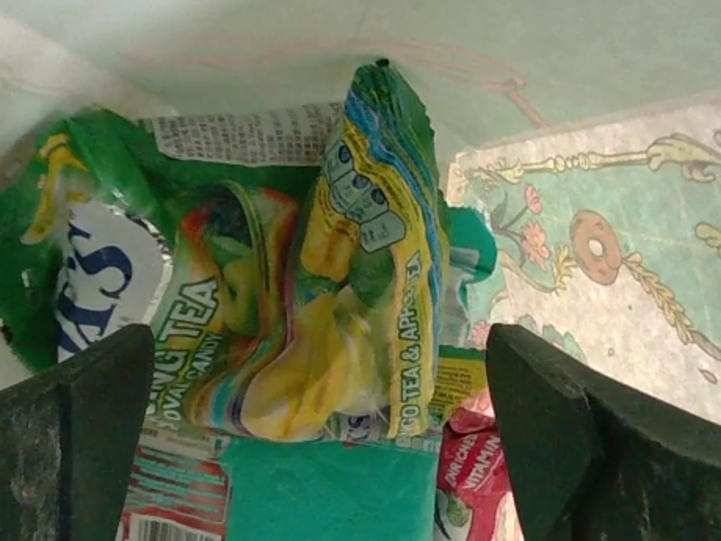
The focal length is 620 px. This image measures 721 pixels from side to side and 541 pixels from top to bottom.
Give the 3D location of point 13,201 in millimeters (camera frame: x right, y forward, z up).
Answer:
(-88, 154, 18)

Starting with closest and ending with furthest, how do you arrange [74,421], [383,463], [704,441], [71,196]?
[704,441]
[74,421]
[71,196]
[383,463]

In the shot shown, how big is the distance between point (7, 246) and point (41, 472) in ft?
0.282

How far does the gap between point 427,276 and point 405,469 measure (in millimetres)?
67

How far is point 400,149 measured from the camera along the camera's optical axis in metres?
0.159

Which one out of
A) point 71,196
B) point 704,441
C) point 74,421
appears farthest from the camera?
point 71,196

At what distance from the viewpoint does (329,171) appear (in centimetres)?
15.9

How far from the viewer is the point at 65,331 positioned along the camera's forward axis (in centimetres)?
16.0

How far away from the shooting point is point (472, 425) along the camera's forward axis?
0.674 ft

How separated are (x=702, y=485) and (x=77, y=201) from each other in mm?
144

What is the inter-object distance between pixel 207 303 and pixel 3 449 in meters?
0.095

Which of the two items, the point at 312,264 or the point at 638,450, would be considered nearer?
the point at 638,450

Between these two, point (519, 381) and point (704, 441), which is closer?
point (704, 441)

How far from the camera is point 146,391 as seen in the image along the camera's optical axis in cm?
14.2

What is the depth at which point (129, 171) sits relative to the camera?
0.158 metres

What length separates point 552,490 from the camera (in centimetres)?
10.4

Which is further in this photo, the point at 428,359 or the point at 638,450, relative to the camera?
the point at 428,359

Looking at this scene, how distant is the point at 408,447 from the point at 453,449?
2.3cm

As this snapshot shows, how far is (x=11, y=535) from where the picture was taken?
0.083 m

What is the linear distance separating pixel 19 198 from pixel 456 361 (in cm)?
13.2

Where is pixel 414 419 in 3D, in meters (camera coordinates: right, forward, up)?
(0.016, 0.180, -0.043)

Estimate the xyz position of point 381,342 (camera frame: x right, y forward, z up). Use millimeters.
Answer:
(6, 170, -20)

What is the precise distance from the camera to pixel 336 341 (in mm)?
166
